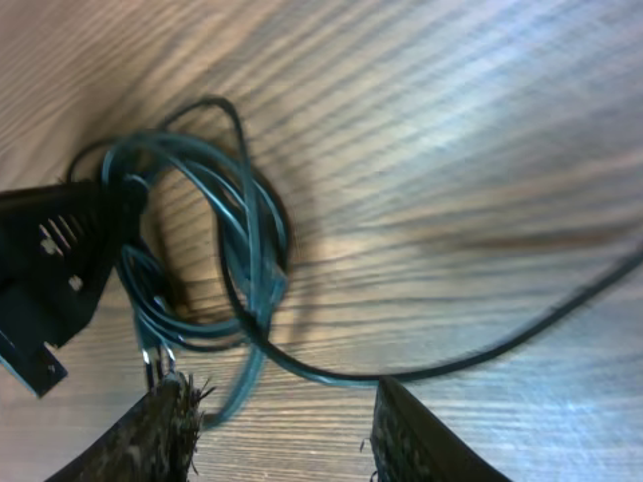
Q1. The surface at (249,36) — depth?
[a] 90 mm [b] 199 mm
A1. [b]

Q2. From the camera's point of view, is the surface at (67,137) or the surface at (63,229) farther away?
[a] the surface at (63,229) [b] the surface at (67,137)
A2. [b]

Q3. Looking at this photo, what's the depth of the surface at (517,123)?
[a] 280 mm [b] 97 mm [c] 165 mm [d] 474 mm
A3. [c]

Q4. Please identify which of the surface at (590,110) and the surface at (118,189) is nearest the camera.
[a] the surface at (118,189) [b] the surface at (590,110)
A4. [b]

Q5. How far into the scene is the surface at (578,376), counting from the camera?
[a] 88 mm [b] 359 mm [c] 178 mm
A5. [c]

